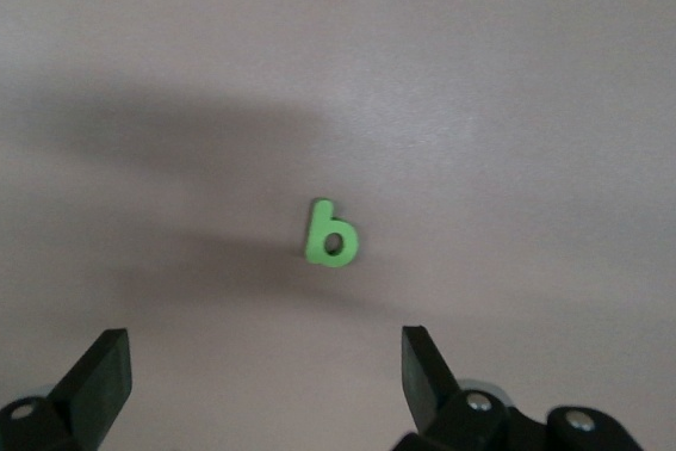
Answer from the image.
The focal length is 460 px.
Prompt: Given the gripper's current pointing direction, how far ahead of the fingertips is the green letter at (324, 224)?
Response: 6 centimeters ahead.

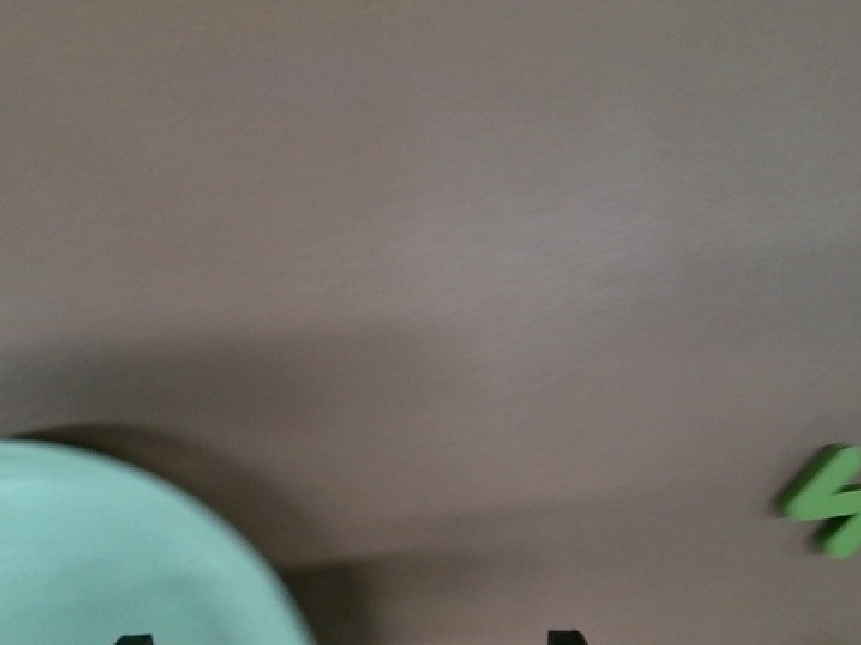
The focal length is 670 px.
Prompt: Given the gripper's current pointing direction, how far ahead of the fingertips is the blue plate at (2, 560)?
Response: 5 centimeters ahead.

